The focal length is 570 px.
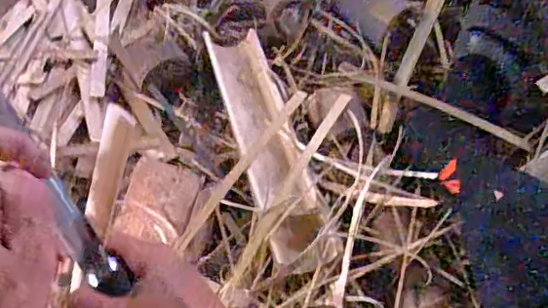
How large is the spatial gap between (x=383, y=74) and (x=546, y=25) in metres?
0.218

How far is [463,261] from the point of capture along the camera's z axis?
2.000 feet

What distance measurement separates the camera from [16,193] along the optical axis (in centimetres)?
27.4

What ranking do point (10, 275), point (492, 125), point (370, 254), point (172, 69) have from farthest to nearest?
point (172, 69), point (492, 125), point (370, 254), point (10, 275)

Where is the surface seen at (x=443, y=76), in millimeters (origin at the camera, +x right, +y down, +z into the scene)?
(213, -98, 714)

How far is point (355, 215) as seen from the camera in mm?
591

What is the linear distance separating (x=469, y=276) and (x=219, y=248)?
0.886 ft

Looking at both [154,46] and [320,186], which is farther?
[154,46]

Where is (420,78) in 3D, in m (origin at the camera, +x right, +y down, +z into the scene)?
(0.187, -0.096, 0.720)

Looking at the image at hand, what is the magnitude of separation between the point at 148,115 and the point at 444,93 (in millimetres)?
385

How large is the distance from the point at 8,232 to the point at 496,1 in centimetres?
67.7

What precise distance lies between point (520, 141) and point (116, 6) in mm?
607

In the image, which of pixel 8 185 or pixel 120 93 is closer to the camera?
pixel 8 185

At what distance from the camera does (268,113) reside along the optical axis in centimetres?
72.4

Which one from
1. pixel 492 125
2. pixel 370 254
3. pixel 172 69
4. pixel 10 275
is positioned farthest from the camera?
pixel 172 69

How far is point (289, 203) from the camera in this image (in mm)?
609

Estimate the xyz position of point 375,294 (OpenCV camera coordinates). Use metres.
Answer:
(0.108, 0.149, 0.598)

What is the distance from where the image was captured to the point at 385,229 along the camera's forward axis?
0.616 metres

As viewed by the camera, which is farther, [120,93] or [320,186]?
[120,93]

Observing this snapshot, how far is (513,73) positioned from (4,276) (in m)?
0.643

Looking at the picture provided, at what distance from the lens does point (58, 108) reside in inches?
29.83

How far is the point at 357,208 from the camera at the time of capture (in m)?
0.596

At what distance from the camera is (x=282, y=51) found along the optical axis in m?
0.776
